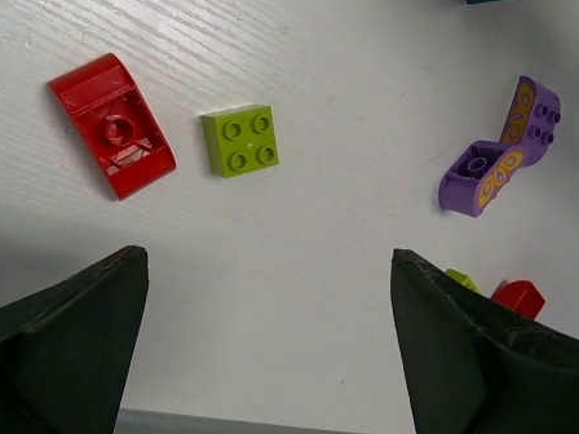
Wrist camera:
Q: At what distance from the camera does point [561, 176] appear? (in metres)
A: Roughly 0.425 m.
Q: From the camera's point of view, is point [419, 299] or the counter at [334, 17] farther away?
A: The counter at [334, 17] is the farther one.
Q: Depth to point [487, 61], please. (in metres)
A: About 0.353 m from the camera.
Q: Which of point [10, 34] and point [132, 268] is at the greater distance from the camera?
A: Point [10, 34], by depth.
